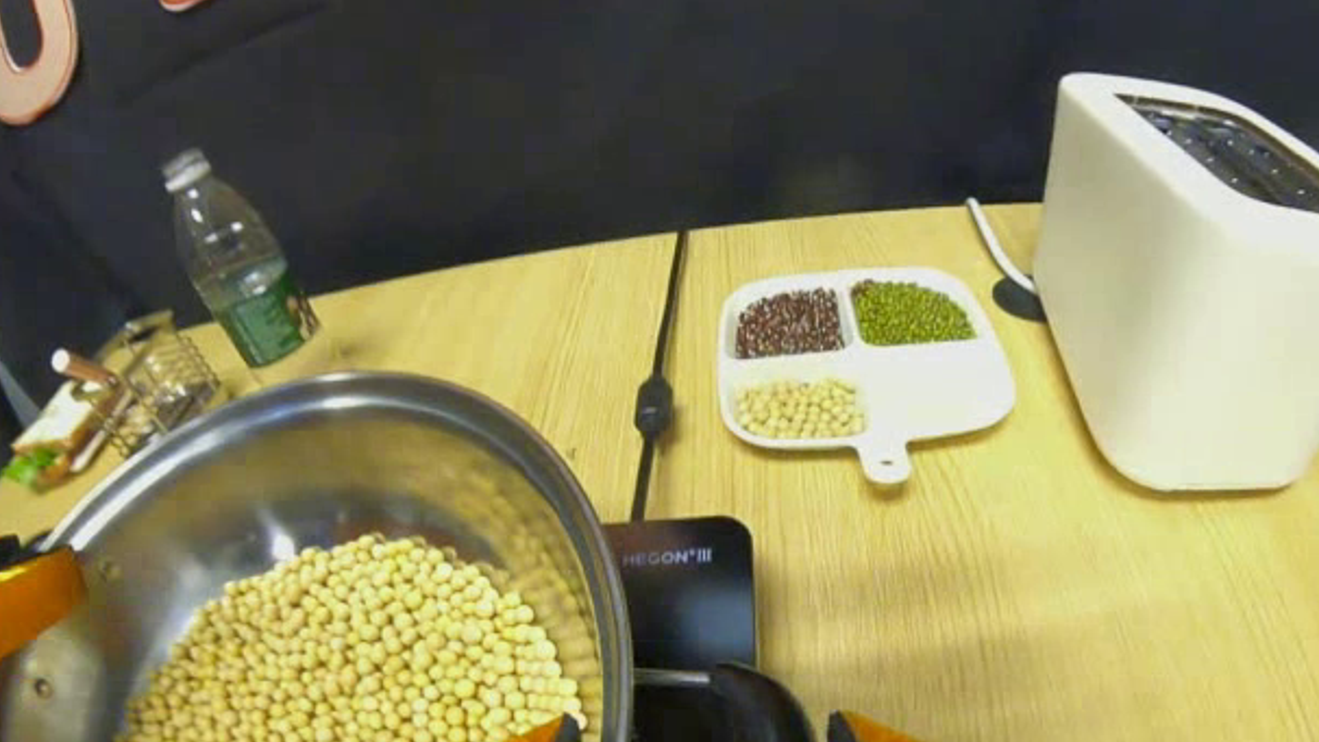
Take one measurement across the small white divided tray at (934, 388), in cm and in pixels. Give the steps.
Physical size ≈ 17.1 cm
Edges: (718, 386), (1009, 368)
Apparent size = √((1009 - 718)² + (386 - 368)²) = 292 px
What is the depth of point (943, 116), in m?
0.563
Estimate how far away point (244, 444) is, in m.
0.236
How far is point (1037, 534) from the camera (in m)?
0.300
